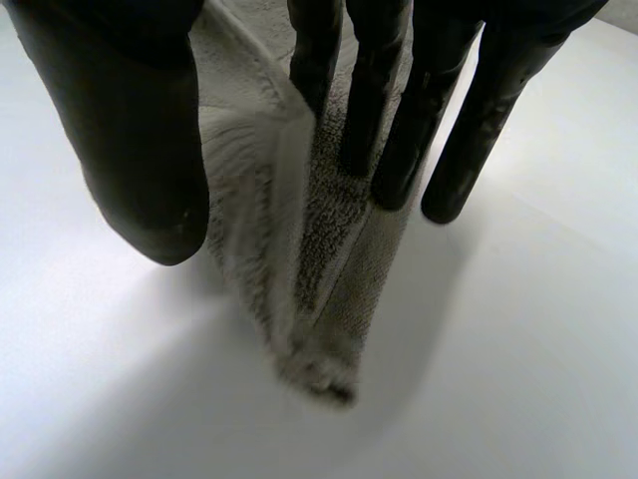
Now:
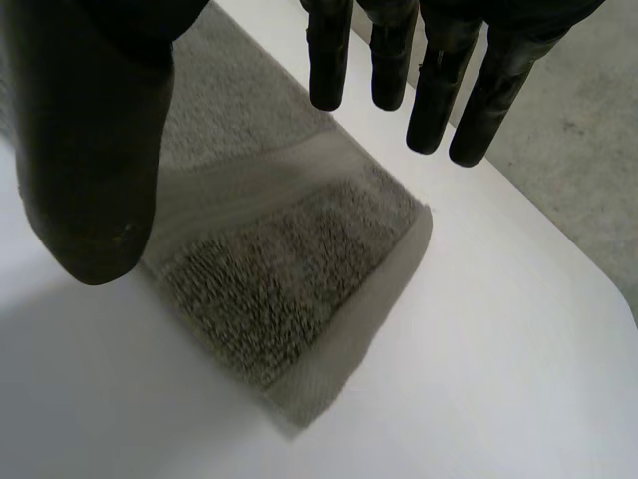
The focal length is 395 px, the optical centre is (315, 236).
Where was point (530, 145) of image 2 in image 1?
out of view
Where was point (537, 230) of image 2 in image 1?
out of view
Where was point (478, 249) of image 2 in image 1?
out of view
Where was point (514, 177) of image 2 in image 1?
out of view
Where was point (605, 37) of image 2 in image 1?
out of view
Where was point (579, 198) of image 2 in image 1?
out of view
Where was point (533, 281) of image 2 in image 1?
out of view
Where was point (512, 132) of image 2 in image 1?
out of view
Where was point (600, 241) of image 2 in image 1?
out of view
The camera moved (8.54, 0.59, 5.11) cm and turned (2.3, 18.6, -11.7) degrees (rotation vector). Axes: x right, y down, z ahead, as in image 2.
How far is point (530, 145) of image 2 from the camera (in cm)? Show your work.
Same point in image 1: out of view, so can't triangulate
Depth ≈ 57.4 cm
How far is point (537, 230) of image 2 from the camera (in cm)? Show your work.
Same point in image 1: out of view, so can't triangulate
Depth ≈ 51.3 cm
